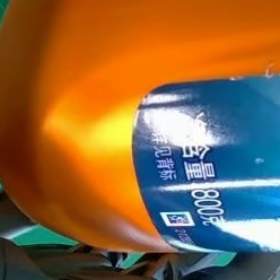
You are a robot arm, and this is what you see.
The distance from the camera to the point at column 156, row 163 is 10.5 centimeters.
The distance from the camera to the point at column 133, row 43 is 10.0 centimeters.
The distance from the camera to the point at column 152, row 86 is 10.0 centimeters.
The distance from the camera to the point at column 138, row 101 is 10.2 centimeters.
The distance from the camera to the point at column 96, row 53 is 10.3 centimeters.
